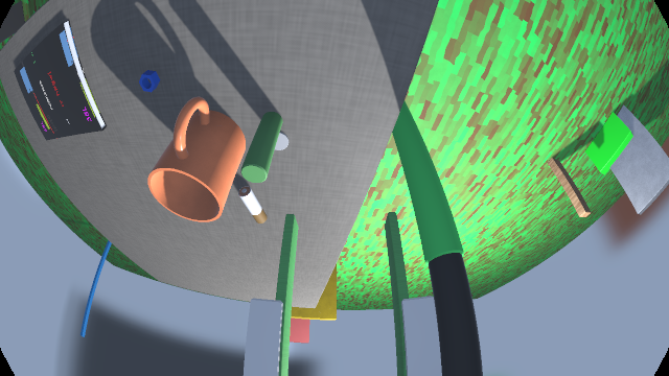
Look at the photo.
How far to the side of the end effector does the nut at (146, 83) lie?
A. left 193 millimeters
B. right 193 millimeters
A
In the approach direction, what's the distance between the fingertips and the coin at (281, 142)?
A. 174 millimeters
B. 77 millimeters
C. 261 millimeters
D. 116 millimeters
D
The battery at (252, 204), relative to the gripper: left side or right side?
A. left
B. right
A
Report fingertip-to-cylinder at (261, 148) range.
A. 87 millimeters
B. 57 millimeters
A
What is the distance that the fingertips are from the mug at (201, 162)?
A. 122 millimeters
B. 56 millimeters
A
From the tips of the fingers, how far forward along the approach axis is the nut at (146, 83)?
A. 238 millimeters
B. 115 millimeters
B
Is pixel (290, 91) inside 200 millimeters of the manipulator's finger tips?
A. Yes
B. No
A
